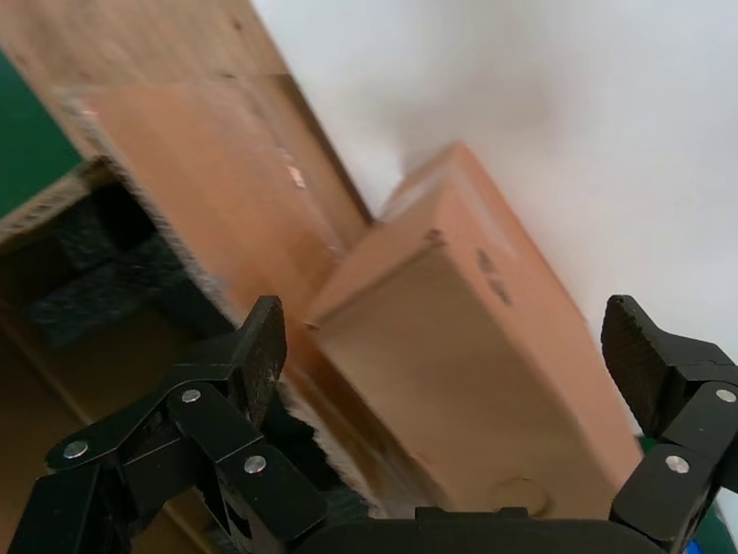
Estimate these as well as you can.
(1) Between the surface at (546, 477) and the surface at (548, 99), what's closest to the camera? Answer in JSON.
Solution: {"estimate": "surface at (546, 477)"}
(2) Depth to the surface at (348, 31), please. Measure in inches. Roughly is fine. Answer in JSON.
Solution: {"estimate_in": 13}
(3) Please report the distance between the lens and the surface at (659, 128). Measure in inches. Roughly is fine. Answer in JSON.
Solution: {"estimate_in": 13}
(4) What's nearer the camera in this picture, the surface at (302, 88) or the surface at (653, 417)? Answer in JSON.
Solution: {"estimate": "surface at (653, 417)"}
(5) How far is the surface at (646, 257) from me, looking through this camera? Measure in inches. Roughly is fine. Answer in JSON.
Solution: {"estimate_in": 15}
